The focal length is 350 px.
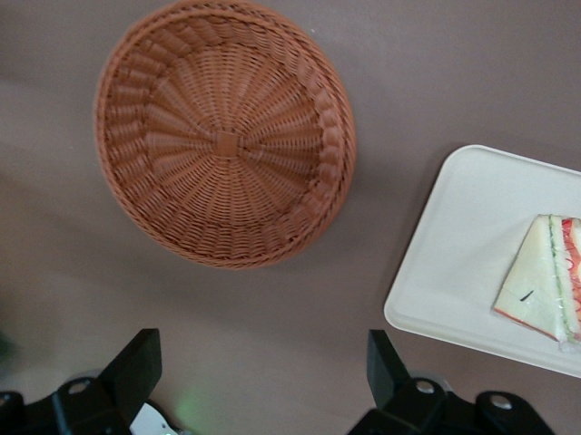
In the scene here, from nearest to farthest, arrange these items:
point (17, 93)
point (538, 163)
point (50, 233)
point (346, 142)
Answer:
point (346, 142)
point (538, 163)
point (17, 93)
point (50, 233)

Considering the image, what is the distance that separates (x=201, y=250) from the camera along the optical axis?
44.2 centimetres

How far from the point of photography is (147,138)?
0.431 meters

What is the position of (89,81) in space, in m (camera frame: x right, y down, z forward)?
(-0.250, -0.173, 0.429)

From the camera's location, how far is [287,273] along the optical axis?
493 mm

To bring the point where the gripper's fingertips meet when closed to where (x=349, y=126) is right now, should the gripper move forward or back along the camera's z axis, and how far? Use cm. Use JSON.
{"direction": "forward", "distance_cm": 19.2}

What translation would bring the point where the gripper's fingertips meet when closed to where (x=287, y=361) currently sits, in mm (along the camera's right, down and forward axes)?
(3, 165, 387)

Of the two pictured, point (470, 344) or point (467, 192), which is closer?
point (467, 192)

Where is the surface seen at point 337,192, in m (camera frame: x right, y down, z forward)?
(0.048, -0.032, 0.384)

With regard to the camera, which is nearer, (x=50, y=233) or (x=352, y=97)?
(x=352, y=97)

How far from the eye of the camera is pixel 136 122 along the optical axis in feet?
1.371

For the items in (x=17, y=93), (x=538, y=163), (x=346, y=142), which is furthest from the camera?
(x=17, y=93)

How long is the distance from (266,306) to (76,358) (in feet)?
1.180

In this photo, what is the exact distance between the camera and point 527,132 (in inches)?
15.48

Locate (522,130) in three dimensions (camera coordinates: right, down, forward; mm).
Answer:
(258, -104, 393)

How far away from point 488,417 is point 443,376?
50.5 centimetres

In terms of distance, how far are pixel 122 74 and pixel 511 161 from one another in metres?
0.445

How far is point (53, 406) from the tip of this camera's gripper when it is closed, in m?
0.085

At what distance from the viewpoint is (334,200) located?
387mm

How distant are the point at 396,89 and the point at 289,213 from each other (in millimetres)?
189

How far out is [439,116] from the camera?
0.397 metres

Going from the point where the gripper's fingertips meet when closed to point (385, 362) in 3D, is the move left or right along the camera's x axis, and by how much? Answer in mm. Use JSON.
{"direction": "right", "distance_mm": 43}

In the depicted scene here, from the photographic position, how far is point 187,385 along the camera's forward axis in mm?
594

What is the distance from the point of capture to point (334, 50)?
385 mm

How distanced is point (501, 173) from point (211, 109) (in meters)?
0.348

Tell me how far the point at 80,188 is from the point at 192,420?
1.443 ft

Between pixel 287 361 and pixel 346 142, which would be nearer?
pixel 346 142
